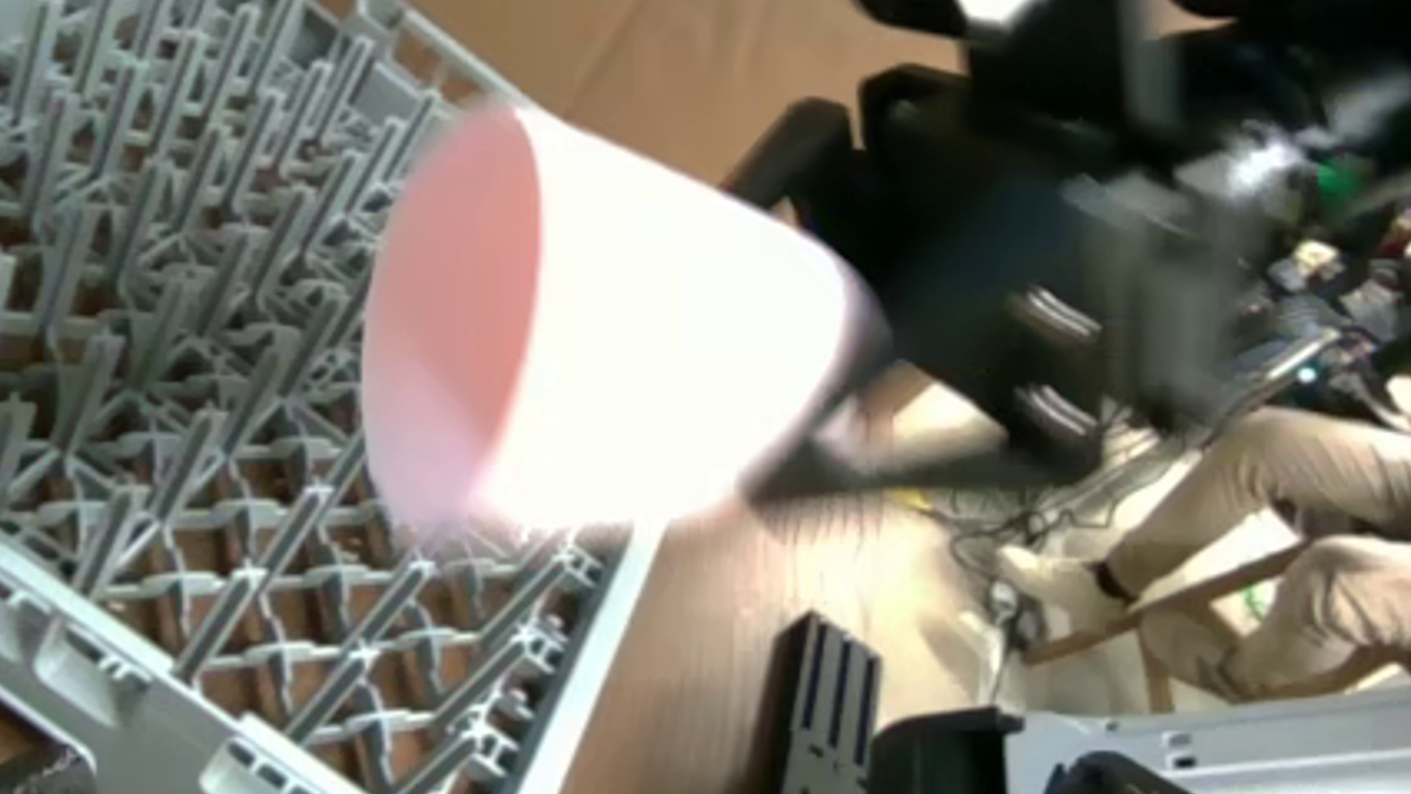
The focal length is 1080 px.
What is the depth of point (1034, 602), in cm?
264.6
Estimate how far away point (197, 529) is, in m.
0.504
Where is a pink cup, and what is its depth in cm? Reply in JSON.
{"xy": [615, 323], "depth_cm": 17.2}
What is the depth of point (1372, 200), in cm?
24.3
